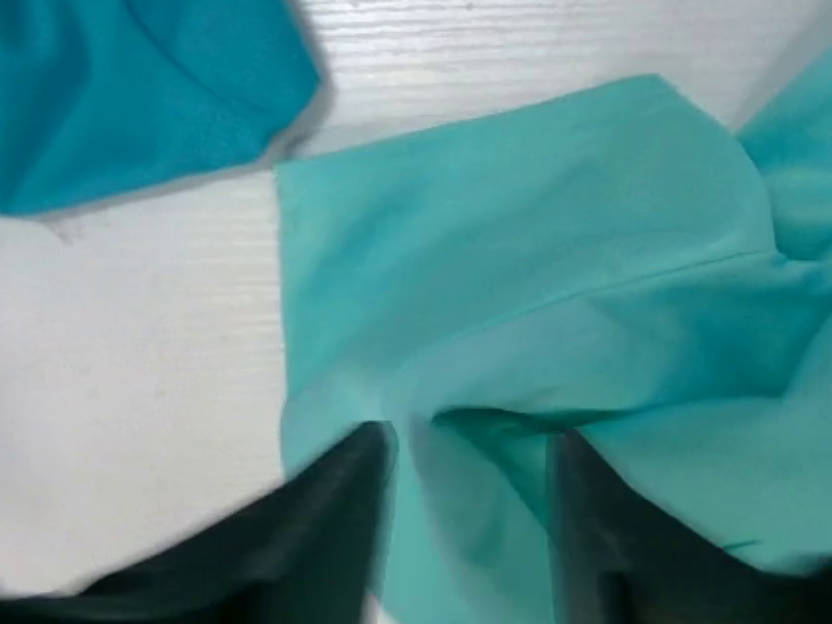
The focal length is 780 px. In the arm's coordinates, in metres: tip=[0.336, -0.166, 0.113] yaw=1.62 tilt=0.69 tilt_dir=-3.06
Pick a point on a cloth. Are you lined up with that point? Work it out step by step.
Cloth: at (82, 30)
Where the gripper would land, going straight down: (484, 358)
Offset right in the picture ≈ -0.117 m
Offset up in the picture ≈ 0.094 m
Picture right, in the arm's axes = (cos(yaw), sin(yaw)) = (cos(1.62), sin(1.62)) = (-0.049, 0.999)
Picture up, in the arm's axes = (-sin(yaw), cos(yaw)) = (-0.999, -0.049)
Move = offset right × picture right + offset up × picture up = -0.117 × (-0.049, 0.999) + 0.094 × (-0.999, -0.049) = (-0.088, -0.121) m
Goal = tip + move = (0.336, -0.166) + (-0.088, -0.121) = (0.248, -0.287) m
Length of the move = √((-0.088)² + (-0.121)²) = 0.150 m
Lined up (within 0.02 m)? 0.150 ≥ 0.02, so no
